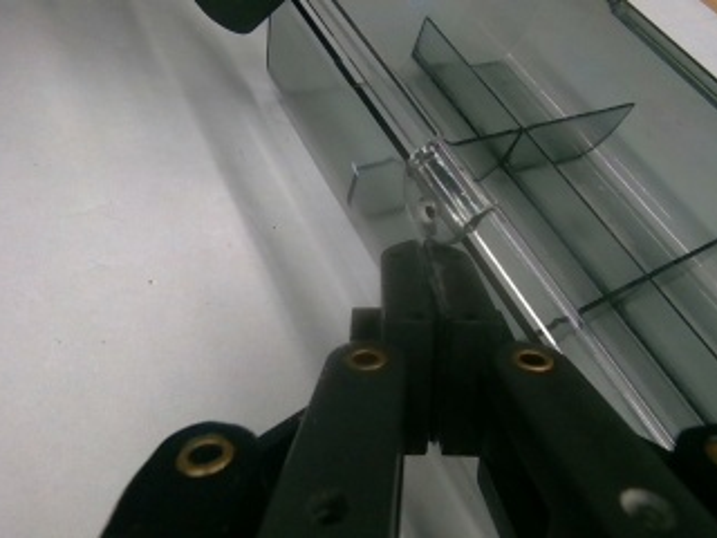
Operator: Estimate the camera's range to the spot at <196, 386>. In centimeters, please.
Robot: 11.7 cm
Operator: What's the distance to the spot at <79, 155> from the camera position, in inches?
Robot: 5.7 in
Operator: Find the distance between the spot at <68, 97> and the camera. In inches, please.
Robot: 6.2 in
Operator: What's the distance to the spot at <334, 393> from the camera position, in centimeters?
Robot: 6.4 cm
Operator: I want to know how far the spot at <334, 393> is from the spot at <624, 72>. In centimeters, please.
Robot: 17.5 cm
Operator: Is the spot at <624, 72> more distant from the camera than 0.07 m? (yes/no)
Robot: Yes
